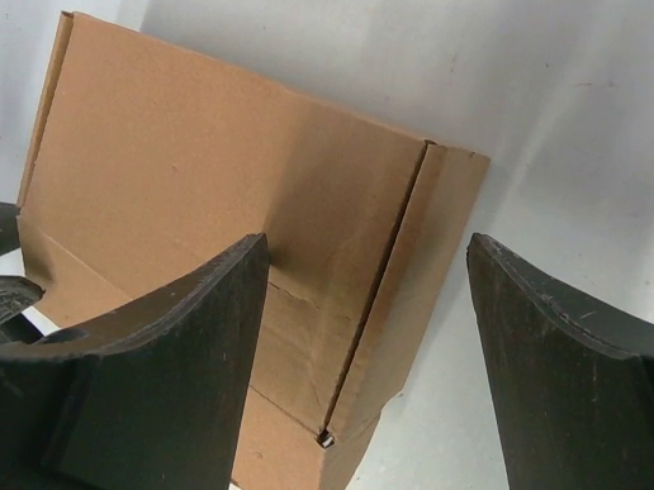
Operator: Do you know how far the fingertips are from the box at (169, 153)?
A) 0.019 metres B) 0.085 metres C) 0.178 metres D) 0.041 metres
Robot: B)
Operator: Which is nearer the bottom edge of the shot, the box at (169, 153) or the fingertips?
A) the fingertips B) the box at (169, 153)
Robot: A)
